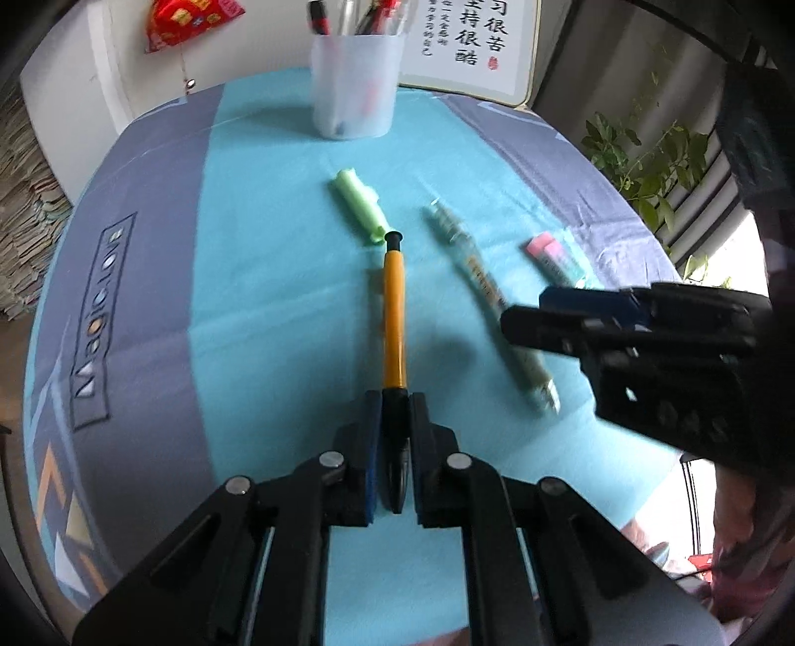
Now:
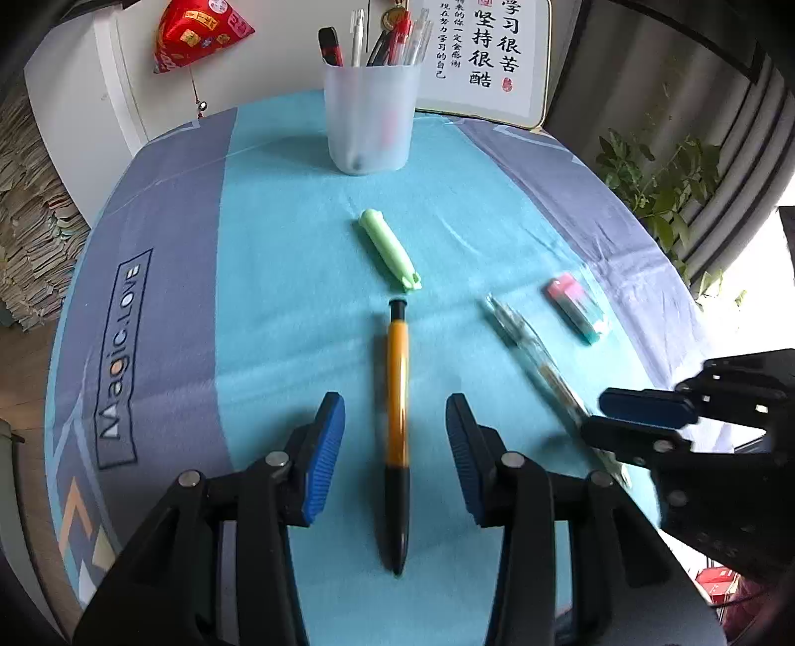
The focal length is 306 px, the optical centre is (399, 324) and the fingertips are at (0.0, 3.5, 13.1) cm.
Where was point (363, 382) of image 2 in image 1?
[338, 326]
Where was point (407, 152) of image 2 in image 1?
[390, 120]
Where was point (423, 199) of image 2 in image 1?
[403, 163]
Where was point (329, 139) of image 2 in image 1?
[313, 109]
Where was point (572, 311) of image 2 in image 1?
[551, 267]
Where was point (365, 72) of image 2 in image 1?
[351, 41]
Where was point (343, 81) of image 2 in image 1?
[329, 50]
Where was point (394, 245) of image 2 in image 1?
[368, 203]
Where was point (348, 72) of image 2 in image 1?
[334, 41]
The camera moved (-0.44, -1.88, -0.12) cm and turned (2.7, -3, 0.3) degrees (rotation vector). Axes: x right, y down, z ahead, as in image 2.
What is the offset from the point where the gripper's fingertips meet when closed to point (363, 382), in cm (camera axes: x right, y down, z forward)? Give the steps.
In image 1: (338, 326)
Lens distortion: small
Corrected for the turn = (338, 326) rotated by (-2.7, 3, -0.3) degrees = (354, 341)
Shift in y = 341 - 382 = -41 px
Pixels from centre = 341 - 324 = 17 px
Depth = (focal length · move down - pixels from centre · move ahead) / shift = (306 · (-1.88) - 17 · (-0.12)) / (-41) = (-575.28 - (-2.04)) / (-41) = -573.24 / (-41) = 14.0 cm
Right of the camera = (x - centre x) · depth / focal length = (363 - 399) · 14.0 / 306 = -1.6 cm
Down from the camera = (y - centre y) · depth / focal length = (382 - 324) · 14.0 / 306 = 2.7 cm
Offset = (right, down, depth) - fingertips = (-1.6, 2.7, 14.0) - (0.0, 3.5, 13.1) = (-1.6, -0.8, 0.9) cm
Between the fingers? maybe
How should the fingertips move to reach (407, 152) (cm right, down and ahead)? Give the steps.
In image 1: (390, 120)
Lens distortion: too large to triangulate
Estimated depth ≈ 22.9 cm
Right of the camera ≈ 0.7 cm
Down from the camera ≈ -14.5 cm
Offset = (right, down, depth) - fingertips = (0.7, -14.5, 22.9) - (0.0, 3.5, 13.1) = (0.7, -18.0, 9.8) cm
Between the fingers? no
